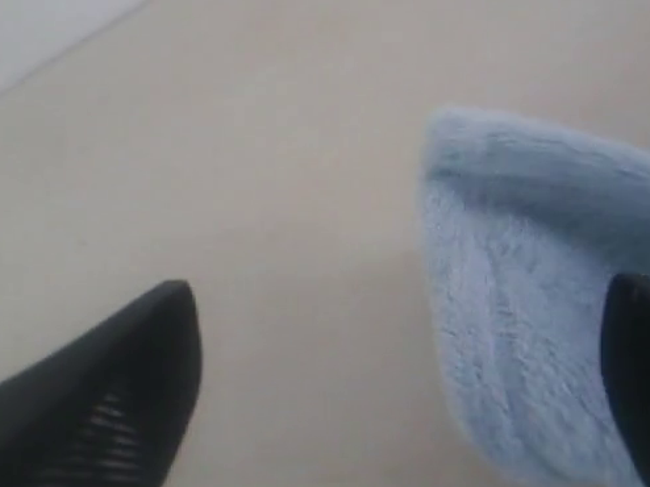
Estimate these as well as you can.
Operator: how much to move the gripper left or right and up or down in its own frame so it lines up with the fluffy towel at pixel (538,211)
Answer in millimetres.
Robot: Aligning the claw with the fluffy towel at pixel (538,211) in the gripper's own frame takes 50 mm to the right and 23 mm down.
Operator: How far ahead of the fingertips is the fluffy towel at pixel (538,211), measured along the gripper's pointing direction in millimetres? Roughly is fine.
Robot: Approximately 121 mm.
